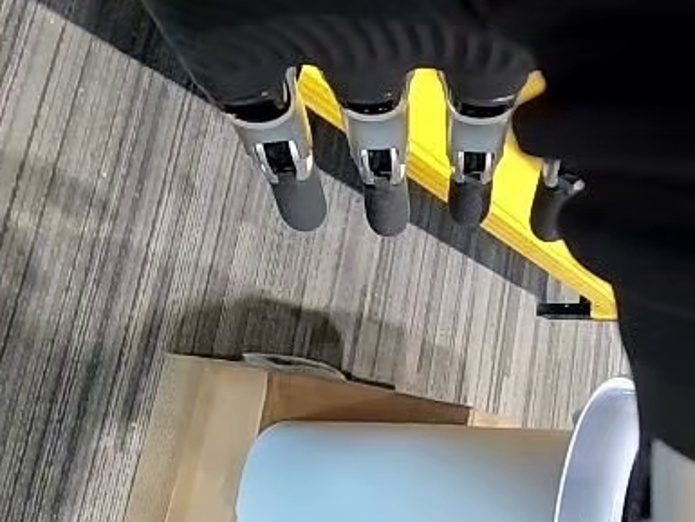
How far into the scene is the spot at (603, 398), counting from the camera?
roughly 221 millimetres
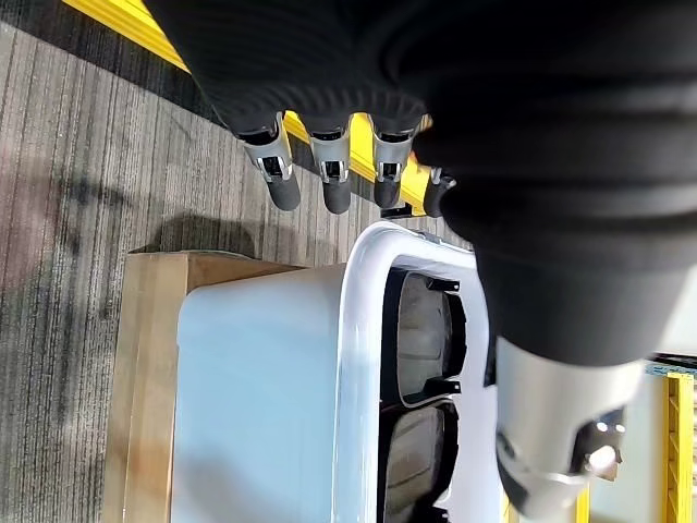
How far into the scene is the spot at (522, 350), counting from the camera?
roughly 68 millimetres
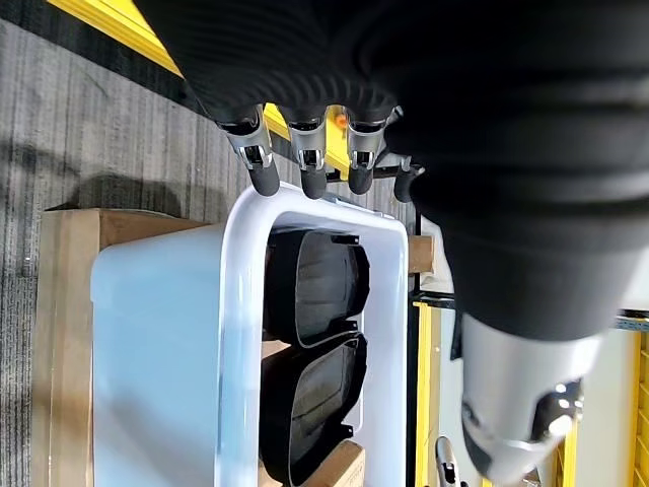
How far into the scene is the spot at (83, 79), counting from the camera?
roughly 488 millimetres
